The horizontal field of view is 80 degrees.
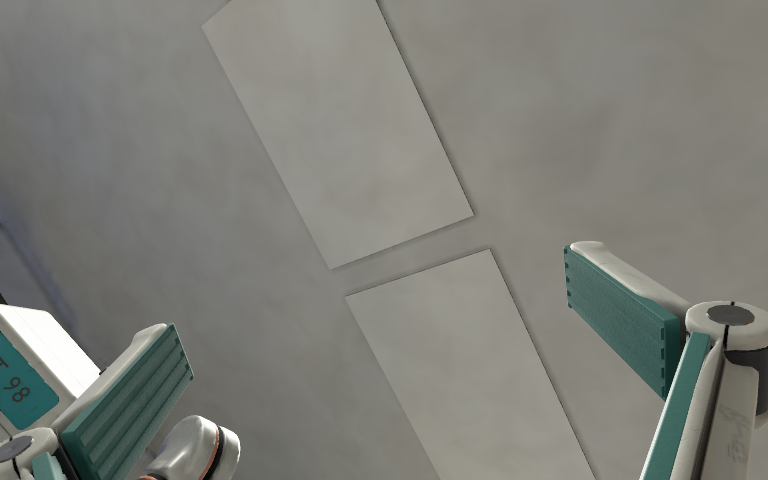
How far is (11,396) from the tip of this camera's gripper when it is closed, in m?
0.573

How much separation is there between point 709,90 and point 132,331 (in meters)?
4.307

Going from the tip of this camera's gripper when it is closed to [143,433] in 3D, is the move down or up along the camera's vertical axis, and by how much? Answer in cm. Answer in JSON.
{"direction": "down", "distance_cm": 3.2}

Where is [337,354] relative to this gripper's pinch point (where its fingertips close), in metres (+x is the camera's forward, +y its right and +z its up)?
(2.951, -0.315, -0.759)

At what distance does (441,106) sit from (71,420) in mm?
2296

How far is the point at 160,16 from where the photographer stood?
2711mm

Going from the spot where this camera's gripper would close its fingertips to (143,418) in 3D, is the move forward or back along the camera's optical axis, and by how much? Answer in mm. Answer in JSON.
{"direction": "back", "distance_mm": 30}

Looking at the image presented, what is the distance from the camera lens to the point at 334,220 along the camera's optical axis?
8.940ft

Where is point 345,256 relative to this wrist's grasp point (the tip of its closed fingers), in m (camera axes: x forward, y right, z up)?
(2.616, -0.231, -0.074)

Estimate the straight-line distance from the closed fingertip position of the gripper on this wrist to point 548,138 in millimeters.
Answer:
2173

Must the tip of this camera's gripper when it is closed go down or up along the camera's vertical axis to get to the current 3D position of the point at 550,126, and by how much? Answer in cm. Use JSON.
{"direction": "up", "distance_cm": 55.5}

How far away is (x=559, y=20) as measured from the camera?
6.417ft

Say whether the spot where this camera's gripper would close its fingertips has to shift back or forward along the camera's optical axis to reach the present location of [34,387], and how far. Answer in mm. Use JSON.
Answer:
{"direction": "forward", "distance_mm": 361}

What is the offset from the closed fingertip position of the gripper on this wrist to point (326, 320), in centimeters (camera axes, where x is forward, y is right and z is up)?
(288.1, -38.1, -51.3)

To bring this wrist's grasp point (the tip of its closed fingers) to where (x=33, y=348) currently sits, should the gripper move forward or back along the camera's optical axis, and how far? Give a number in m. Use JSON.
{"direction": "forward", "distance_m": 0.378}

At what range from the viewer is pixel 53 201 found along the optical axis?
3719 mm

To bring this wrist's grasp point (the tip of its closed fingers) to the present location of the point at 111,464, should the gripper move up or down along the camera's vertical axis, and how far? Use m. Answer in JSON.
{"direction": "down", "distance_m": 0.034}

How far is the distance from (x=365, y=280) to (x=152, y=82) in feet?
6.098

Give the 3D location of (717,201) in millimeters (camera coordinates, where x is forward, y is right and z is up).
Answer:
(1968, 1444, 167)

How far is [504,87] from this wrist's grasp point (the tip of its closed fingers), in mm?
2173
